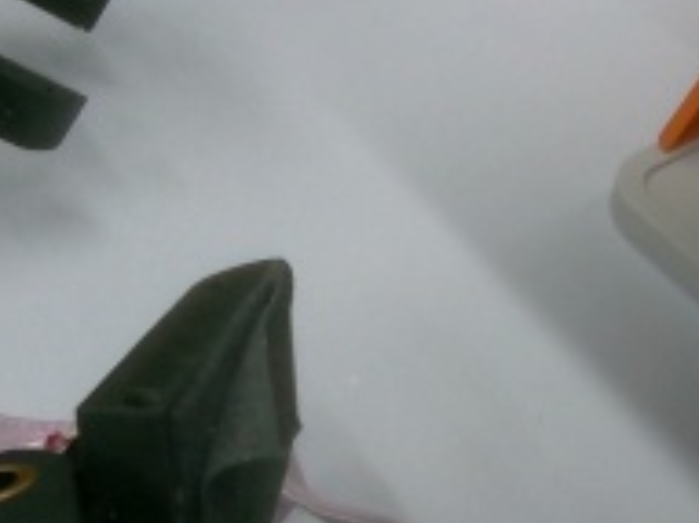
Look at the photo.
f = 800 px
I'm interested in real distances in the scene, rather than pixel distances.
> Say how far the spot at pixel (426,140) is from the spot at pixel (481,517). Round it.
Around 15 centimeters
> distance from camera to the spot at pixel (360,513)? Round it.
Around 20 centimeters
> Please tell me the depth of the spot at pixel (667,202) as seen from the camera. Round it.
Around 25 centimeters
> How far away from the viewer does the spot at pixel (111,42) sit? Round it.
Around 35 centimeters
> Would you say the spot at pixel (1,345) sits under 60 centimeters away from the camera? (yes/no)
Yes
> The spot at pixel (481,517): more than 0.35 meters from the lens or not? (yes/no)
No
